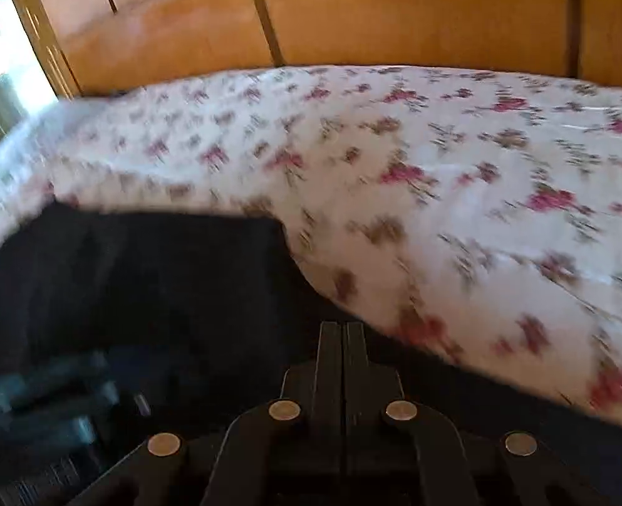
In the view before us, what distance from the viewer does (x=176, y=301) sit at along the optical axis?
18.4 centimetres

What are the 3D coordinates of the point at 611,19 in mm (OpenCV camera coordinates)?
(295, -228, 241)

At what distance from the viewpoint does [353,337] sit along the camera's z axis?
0.109 m

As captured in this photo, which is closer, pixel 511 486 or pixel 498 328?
pixel 511 486

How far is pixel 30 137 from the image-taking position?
0.634 m

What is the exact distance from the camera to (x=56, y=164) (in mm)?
472

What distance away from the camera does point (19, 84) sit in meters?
2.067

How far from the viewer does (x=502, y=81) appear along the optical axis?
12.03 inches

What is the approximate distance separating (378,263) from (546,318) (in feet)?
0.307

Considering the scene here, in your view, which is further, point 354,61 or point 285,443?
point 354,61

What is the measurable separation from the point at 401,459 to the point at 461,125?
0.884 feet

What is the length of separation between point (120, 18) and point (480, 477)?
854mm

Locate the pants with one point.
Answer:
(139, 289)

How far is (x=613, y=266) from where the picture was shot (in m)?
0.157

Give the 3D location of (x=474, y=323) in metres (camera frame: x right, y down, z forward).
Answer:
(0.075, 0.033, 0.165)

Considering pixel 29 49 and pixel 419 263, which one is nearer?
pixel 419 263

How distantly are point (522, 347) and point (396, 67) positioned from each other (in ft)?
1.103

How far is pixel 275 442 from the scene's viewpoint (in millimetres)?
71
